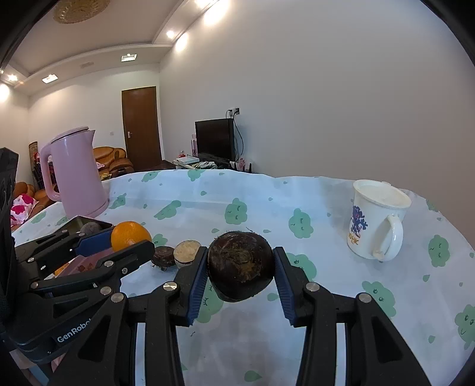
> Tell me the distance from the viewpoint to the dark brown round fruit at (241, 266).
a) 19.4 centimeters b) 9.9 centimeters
b) 9.9 centimeters
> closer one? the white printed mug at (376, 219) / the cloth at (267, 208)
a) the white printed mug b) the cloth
a) the white printed mug
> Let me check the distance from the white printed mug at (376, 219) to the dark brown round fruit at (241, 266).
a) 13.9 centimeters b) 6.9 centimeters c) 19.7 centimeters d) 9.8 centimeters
c) 19.7 centimeters
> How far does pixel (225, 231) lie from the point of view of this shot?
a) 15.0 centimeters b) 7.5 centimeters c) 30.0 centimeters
c) 30.0 centimeters
